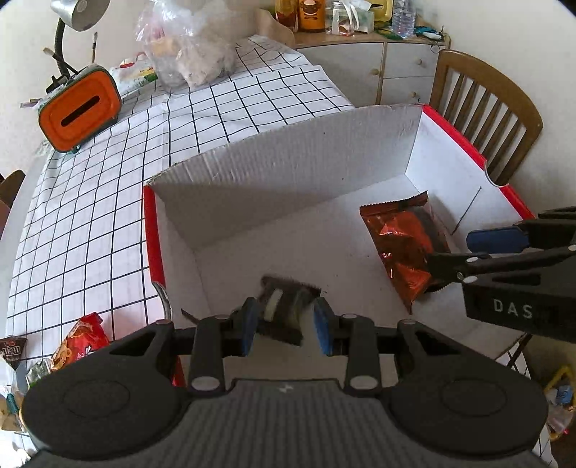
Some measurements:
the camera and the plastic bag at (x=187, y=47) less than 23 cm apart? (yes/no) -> no
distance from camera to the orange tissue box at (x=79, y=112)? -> around 39.4 cm
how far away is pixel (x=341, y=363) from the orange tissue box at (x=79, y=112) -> around 63.9 cm
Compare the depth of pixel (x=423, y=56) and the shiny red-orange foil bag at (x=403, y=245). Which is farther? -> pixel (x=423, y=56)
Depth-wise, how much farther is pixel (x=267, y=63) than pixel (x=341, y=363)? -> around 32.5 cm
